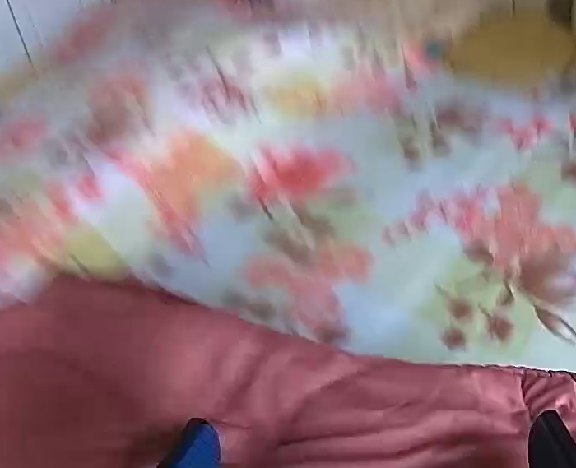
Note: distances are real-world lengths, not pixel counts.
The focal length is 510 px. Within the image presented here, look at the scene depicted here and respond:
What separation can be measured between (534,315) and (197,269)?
0.20 metres

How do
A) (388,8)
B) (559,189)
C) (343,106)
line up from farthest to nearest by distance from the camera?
1. (388,8)
2. (343,106)
3. (559,189)

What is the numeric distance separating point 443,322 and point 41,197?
30.8 cm

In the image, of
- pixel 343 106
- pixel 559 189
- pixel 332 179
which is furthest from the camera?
pixel 343 106

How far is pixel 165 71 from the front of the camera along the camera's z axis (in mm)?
451

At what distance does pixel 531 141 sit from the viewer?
1.131ft

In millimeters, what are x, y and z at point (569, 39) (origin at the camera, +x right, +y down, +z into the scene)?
(519, -397, 828)

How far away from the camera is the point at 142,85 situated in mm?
440

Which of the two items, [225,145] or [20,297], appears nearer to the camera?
[20,297]

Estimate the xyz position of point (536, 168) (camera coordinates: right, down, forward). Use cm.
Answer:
(16.9, -4.9, 32.1)

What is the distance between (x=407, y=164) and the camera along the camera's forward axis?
351mm

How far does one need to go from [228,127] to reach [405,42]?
20.8cm

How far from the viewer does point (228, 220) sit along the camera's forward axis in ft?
1.15

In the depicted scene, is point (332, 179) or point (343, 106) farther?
point (343, 106)

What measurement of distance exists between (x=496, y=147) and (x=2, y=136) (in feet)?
1.53

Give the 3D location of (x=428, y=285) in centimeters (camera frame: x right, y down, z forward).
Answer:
(7.6, 2.8, 26.8)

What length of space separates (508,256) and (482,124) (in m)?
0.14

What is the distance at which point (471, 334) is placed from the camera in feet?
0.78

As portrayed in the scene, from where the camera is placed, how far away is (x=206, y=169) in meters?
0.39

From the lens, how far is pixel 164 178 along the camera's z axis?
378 mm

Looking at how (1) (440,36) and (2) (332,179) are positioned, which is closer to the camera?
(2) (332,179)

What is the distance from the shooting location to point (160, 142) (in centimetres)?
39.6

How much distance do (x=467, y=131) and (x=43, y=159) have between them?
13.71 inches
